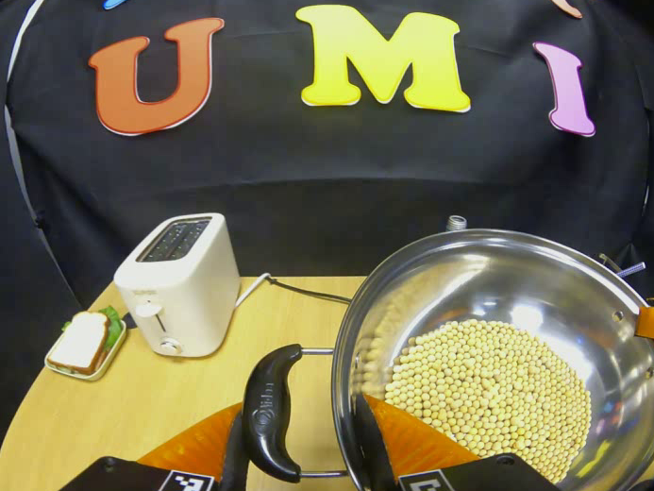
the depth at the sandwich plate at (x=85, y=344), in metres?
0.329 m.
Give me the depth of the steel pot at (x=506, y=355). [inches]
7.6 in.
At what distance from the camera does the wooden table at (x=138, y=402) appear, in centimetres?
29.0 cm.
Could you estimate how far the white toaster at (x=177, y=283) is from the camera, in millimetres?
321 mm.
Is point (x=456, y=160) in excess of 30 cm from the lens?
Yep.
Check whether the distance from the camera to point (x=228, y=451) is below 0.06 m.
Nope.
